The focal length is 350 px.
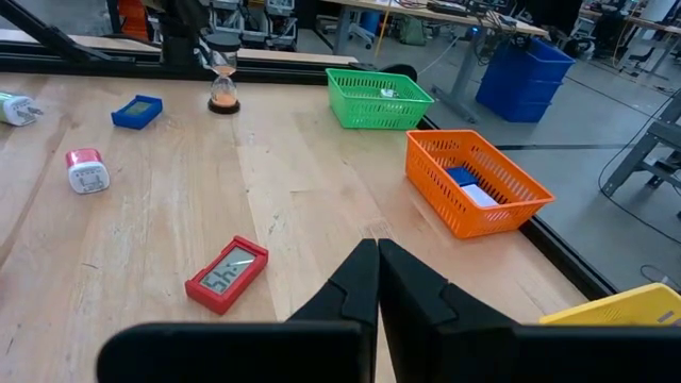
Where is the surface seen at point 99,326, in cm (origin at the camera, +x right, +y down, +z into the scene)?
(-16.9, 8.9, 23.8)

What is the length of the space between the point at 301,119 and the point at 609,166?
2761 millimetres

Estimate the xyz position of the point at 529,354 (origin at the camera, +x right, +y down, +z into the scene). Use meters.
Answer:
(0.020, 0.017, 0.037)

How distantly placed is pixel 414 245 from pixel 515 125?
274.5 centimetres

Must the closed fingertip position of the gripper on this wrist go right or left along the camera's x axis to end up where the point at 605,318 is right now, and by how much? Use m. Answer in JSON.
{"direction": "right", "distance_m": 0.199}

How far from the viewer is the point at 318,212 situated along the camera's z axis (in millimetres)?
372

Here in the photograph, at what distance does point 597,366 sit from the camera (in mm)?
38

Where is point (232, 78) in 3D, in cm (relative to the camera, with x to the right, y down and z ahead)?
(-19.2, -19.8, 59.0)

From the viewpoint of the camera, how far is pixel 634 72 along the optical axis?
4395mm

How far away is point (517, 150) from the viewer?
7.966 ft

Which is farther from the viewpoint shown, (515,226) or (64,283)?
(515,226)

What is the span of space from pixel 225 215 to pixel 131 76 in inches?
13.75

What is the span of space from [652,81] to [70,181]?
5836mm

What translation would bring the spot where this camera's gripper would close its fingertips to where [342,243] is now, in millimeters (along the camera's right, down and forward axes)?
(-15, 28, 235)

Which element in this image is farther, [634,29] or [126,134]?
[634,29]

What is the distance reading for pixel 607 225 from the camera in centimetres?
191.0

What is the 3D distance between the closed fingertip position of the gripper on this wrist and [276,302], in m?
0.194

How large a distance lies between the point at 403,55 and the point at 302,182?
337.5 centimetres

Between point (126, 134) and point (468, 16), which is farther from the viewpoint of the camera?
point (468, 16)

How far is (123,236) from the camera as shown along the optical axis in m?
0.300

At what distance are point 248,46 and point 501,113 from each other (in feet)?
6.399

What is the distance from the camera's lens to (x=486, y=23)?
2131 millimetres

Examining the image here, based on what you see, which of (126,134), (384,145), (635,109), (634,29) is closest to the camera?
(126,134)

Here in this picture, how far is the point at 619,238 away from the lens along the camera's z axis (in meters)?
1.831

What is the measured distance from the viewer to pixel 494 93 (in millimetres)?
2794

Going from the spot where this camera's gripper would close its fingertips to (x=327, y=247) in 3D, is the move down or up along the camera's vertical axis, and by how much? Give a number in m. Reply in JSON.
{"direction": "down", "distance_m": 0.031}

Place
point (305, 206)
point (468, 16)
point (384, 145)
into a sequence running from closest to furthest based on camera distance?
point (305, 206) → point (384, 145) → point (468, 16)
